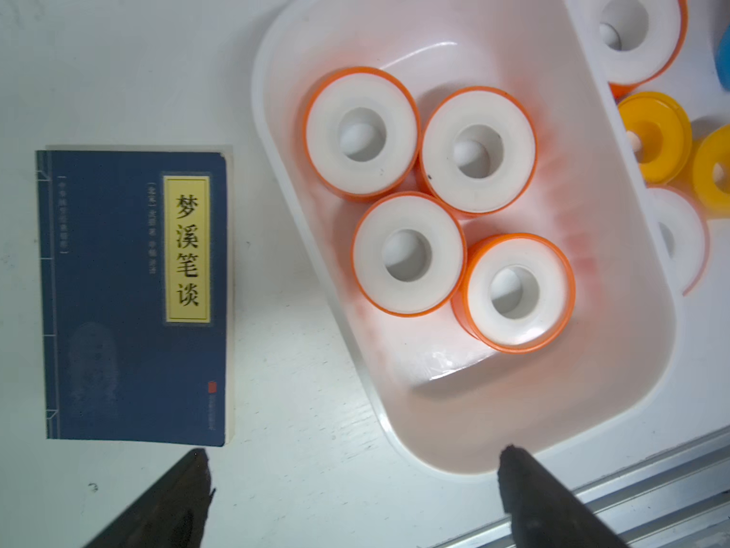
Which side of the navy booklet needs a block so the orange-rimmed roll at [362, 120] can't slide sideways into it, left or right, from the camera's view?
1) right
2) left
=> 1
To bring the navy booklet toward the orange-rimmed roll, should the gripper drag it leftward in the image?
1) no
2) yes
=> 1
